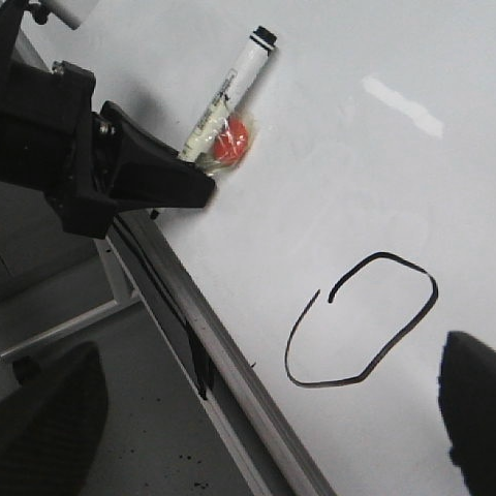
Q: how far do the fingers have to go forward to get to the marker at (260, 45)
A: Something like 8.3 in.
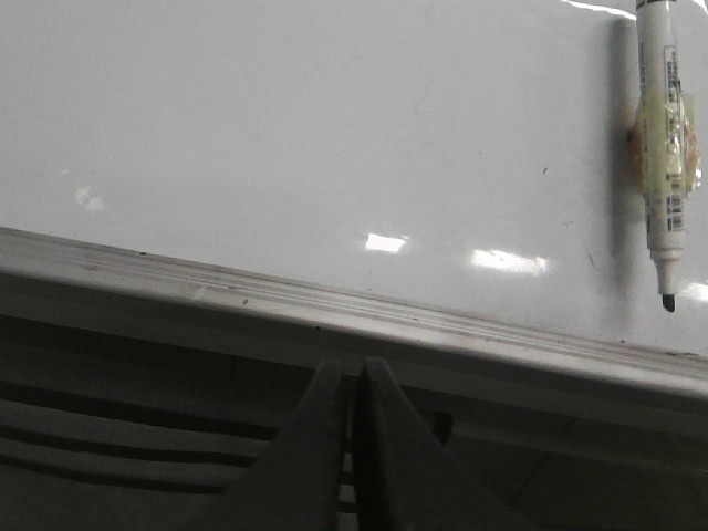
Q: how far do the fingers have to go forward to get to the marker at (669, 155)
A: Something like 5.0 in.
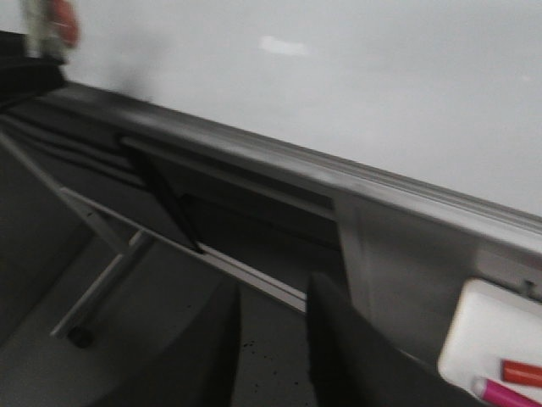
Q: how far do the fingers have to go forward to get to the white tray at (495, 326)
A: Something like 6.4 in.
